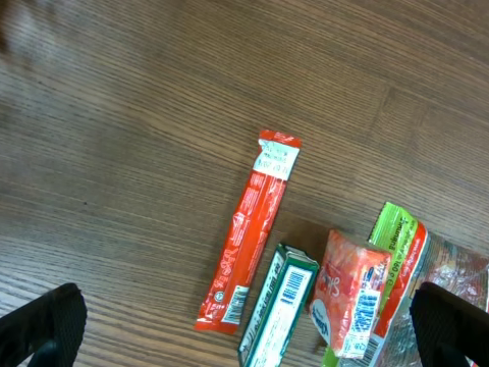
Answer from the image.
Input: Calculate the end-effector-frame translation, excluding approach, that aligns the gripper with the red stick pack located at [221, 310]. In millimeters, please.
Output: Relative to where the gripper currently aims, the red stick pack located at [221, 310] lies 21 millimeters to the left and 118 millimeters down.
Input: In this wrist-cam shot, is the green packet located at [288, 280] on the left or the right side of the fingers?
Output: The green packet located at [288, 280] is positioned to the gripper's right.
Input: how far forward must the claw go to be level with the green packet located at [288, 280]
In millimeters, please.
Output: Moving straight along its axis, the tool tip reaches the level of the green packet located at [288, 280] after 101 millimeters.
